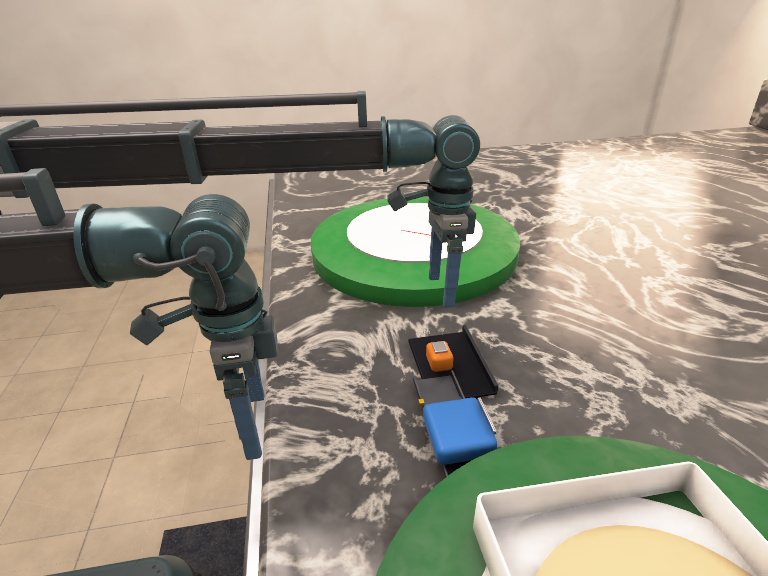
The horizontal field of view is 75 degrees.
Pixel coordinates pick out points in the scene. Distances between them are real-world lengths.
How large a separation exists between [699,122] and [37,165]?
3320 mm

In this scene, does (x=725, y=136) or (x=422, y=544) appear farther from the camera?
(x=725, y=136)

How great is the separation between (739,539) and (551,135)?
10.070 feet

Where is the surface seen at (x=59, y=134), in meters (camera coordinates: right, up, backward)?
(-0.435, 0.206, -0.665)

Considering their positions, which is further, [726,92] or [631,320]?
[726,92]

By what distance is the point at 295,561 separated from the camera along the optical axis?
2.036ft

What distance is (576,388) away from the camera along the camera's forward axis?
0.866m

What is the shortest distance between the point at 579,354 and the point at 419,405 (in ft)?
1.100

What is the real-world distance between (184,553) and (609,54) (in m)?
3.368

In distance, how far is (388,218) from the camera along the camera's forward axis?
1.346 meters

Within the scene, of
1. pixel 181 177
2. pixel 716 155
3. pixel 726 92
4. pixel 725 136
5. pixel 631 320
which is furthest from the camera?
pixel 726 92

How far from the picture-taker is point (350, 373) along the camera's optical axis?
3.002ft

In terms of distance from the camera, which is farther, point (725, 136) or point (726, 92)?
point (726, 92)

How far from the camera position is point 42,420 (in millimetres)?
2061

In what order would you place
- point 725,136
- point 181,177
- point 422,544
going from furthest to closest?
1. point 725,136
2. point 181,177
3. point 422,544

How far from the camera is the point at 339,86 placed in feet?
9.402

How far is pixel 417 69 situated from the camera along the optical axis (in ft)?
9.487

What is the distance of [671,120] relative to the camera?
3124 millimetres

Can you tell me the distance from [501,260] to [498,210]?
421mm

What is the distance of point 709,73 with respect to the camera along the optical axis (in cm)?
279.9

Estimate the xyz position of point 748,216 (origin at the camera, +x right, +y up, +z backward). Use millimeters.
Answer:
(1063, 208, -1447)

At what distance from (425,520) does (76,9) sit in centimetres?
295.9

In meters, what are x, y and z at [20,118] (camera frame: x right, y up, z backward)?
(-1.956, 0.912, -2.671)
